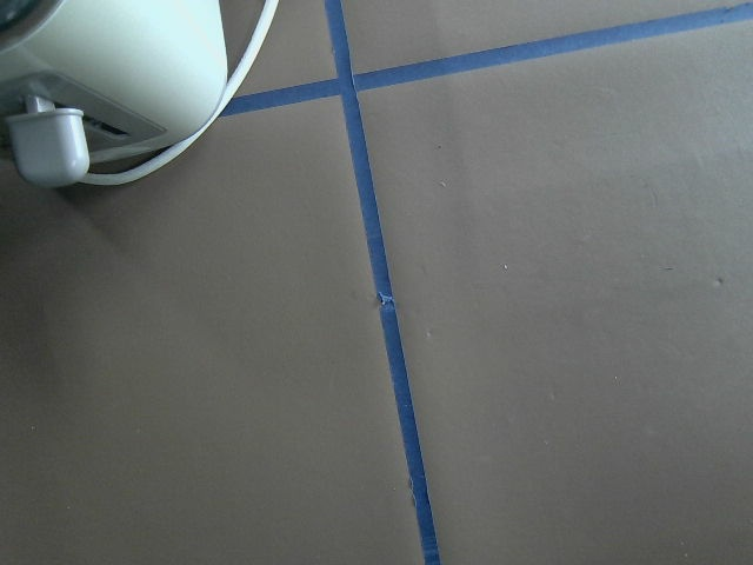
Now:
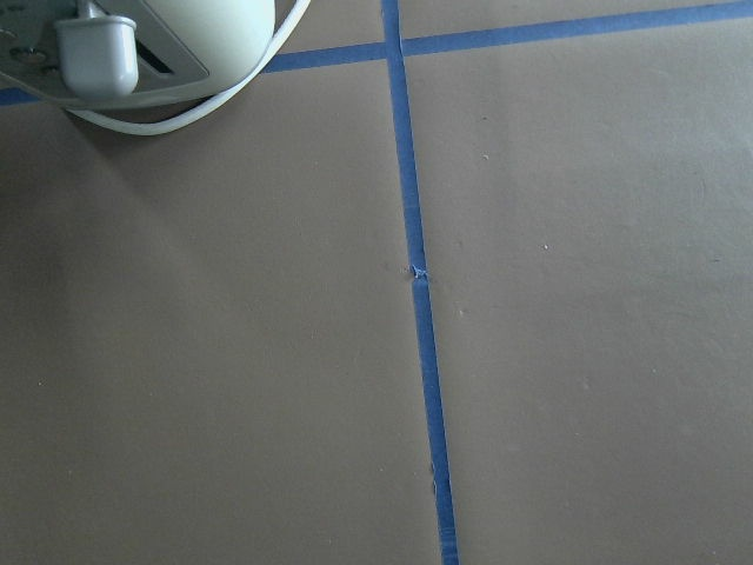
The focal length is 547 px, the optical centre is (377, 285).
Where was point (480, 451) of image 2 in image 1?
[455, 464]
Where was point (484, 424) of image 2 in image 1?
[457, 438]
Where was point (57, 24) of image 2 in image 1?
[8, 119]
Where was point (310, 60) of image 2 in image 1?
[266, 101]
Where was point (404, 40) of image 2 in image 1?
[356, 75]
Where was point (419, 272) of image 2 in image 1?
[386, 299]
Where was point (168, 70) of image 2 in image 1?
[124, 132]
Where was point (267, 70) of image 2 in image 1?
[226, 113]
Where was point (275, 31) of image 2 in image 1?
[229, 78]
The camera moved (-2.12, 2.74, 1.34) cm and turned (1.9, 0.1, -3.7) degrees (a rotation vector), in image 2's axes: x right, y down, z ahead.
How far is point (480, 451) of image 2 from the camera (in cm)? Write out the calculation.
Match in image 1: (455, 464)
Lens distortion: small
With the camera's turn undone = (455, 464) rotated by (-1.9, -0.1, 3.7) degrees = (442, 489)
Disparity in x = 442 - 480 = -38 px
Pixels from centre = 442 - 377 = 65 px
Depth = (focal length * move right - pixels from centre * move ahead) / disparity = (547 * (-2.12) - 65 * 1.34) / (-38) = (-1159.64 - 87.1) / (-38) = -1246.74 / (-38) = 32.8 cm
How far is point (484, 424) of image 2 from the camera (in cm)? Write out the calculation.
Match in image 1: (457, 438)
Lens distortion: small
With the camera's turn undone = (457, 438) rotated by (-1.9, -0.1, 3.7) degrees = (446, 463)
Disparity in y = 463 - 424 = 39 px
Pixels from centre = 463 - 285 = 178 px
Depth = (focal length * move down - pixels from centre * move ahead) / disparity = (547 * 2.74 - 178 * 1.34) / 39 = (1498.78 - 238.52) / 39 = 1260.26 / 39 = 32.3 cm
